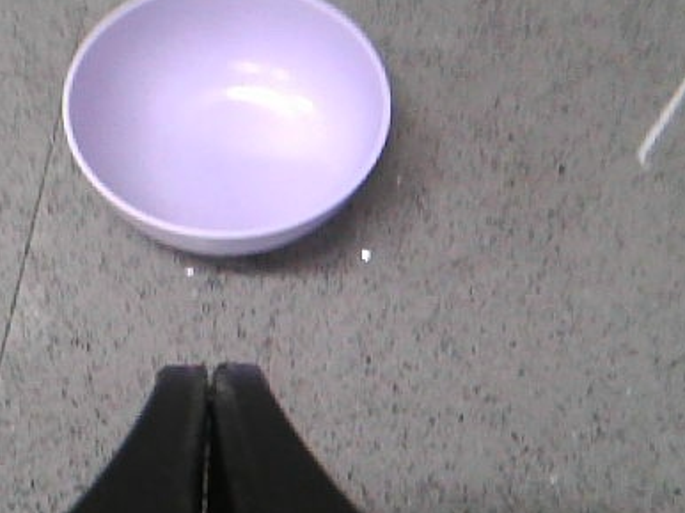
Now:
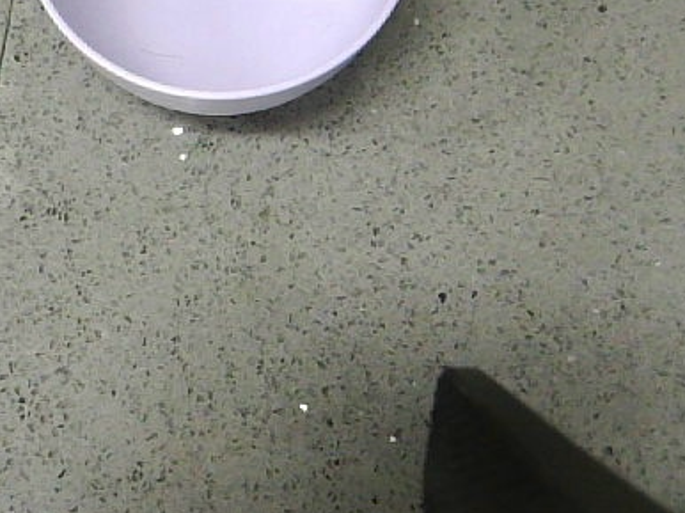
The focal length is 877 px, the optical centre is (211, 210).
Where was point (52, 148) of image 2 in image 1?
[77, 286]
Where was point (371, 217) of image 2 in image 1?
[364, 347]
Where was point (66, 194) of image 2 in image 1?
[89, 326]
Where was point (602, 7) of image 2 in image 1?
[561, 169]
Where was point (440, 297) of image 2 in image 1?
[430, 421]
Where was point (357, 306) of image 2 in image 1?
[354, 428]
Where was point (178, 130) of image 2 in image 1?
[190, 270]
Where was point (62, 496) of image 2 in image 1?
out of view
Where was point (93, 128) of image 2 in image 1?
[114, 269]
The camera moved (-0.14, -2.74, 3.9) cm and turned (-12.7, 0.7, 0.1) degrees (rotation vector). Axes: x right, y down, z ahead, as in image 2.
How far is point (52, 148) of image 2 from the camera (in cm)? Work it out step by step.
Match in image 1: (77, 286)
Lens distortion: small
Without the rotation = (77, 286) rotated by (12.7, -0.7, -0.1) degrees = (65, 91)
Shift in y = 91 - 148 = -57 px
Pixels from centre = 91 - 210 = -119 px
Depth = (focal length * move down - pixels from centre * move ahead) / shift = (877 * (-2.74) - (-119) * 3.9) / (-57) = (-2402.98 - (-464.1)) / (-57) = -1938.88 / (-57) = 34.0 cm
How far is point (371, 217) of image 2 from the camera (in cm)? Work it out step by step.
Match in image 1: (364, 347)
Lens distortion: small
Without the rotation = (364, 347) rotated by (12.7, -0.7, -0.1) degrees = (352, 151)
Shift in y = 151 - 217 = -66 px
Pixels from centre = 151 - 210 = -59 px
Depth = (focal length * move down - pixels from centre * move ahead) / shift = (877 * (-2.74) - (-59) * 3.9) / (-66) = (-2402.98 - (-230.1)) / (-66) = -2172.88 / (-66) = 32.9 cm
